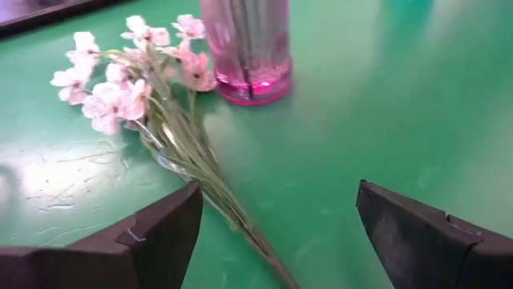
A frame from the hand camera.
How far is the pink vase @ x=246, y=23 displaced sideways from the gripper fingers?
left: 1.9cm
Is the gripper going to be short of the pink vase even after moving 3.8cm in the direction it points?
yes
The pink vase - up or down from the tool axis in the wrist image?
up
